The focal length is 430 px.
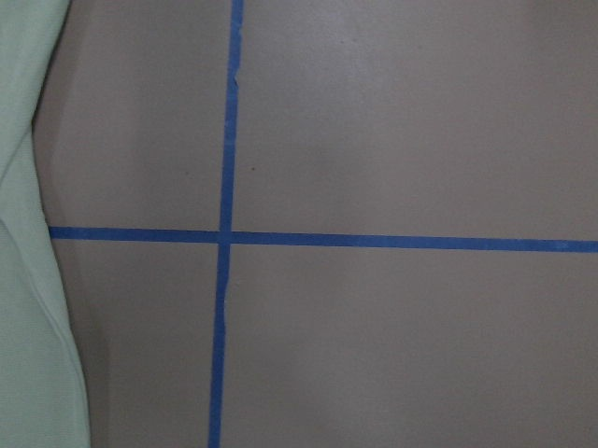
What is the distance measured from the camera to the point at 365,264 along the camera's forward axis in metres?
0.356

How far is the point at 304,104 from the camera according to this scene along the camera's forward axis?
0.360 m

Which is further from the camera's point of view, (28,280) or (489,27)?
(489,27)

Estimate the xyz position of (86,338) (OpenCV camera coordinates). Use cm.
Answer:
(-17.1, 9.3, 34.6)

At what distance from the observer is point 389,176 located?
1.180 ft

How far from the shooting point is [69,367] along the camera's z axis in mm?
341

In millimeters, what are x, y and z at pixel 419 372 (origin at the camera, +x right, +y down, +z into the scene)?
(97, 123, 354)

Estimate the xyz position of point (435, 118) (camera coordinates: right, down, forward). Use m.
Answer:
(0.114, -0.088, 0.363)

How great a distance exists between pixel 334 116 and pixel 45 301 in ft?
0.894

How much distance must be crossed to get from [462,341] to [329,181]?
172mm

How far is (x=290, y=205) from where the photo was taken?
0.356 m

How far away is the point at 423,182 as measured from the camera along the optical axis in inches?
14.21

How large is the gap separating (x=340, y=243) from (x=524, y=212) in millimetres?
158

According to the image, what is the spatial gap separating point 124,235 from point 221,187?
88 millimetres

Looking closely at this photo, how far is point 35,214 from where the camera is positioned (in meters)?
0.339

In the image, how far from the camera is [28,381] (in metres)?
0.341

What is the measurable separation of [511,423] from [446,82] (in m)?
0.289

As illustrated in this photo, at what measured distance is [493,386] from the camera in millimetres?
356

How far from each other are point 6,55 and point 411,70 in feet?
1.095
